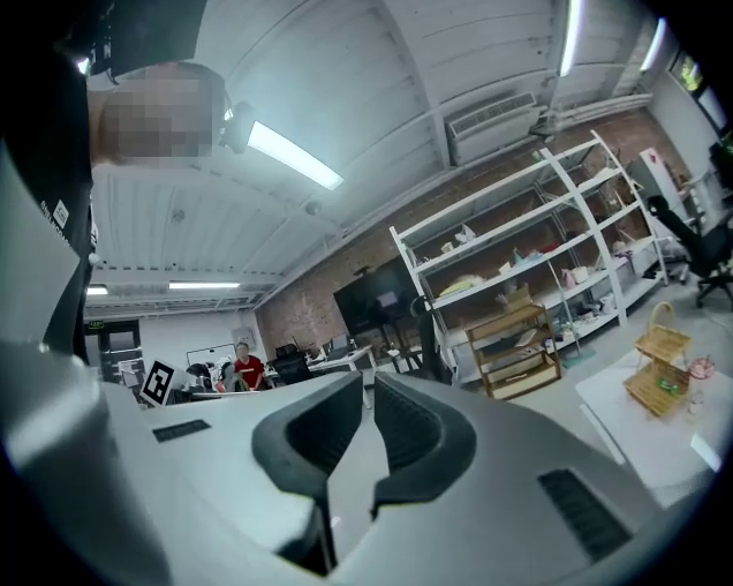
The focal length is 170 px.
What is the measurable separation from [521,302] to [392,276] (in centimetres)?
138.3

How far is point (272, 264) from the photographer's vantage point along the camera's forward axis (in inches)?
128.49

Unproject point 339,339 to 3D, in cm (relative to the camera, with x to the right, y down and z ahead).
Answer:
(-41.1, 71.0, 258.2)

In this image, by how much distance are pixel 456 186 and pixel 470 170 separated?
335mm

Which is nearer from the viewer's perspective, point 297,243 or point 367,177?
point 367,177

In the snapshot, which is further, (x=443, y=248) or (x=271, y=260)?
(x=271, y=260)

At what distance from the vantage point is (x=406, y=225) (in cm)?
242.9

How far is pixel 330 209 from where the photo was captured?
240.7 centimetres

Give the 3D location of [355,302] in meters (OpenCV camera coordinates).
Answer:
(-0.149, 0.134, 2.360)

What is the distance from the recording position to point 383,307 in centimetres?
217.1

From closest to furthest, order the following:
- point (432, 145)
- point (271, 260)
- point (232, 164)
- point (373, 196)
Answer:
point (232, 164) < point (432, 145) < point (373, 196) < point (271, 260)

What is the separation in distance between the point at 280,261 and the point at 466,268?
326.3 cm

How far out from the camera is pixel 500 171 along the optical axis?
1.692 metres

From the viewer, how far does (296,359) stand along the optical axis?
2.227 meters

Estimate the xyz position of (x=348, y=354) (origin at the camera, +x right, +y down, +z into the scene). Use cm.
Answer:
(-25.5, 87.9, 239.8)

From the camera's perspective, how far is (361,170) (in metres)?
1.883

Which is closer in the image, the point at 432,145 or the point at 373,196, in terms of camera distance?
the point at 432,145

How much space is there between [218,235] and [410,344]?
316.6 centimetres

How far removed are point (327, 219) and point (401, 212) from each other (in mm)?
1147

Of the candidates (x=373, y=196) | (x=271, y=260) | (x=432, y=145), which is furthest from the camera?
(x=271, y=260)

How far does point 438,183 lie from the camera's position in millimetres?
2105

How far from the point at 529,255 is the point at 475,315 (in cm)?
98.4

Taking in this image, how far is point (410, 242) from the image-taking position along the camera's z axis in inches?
83.42
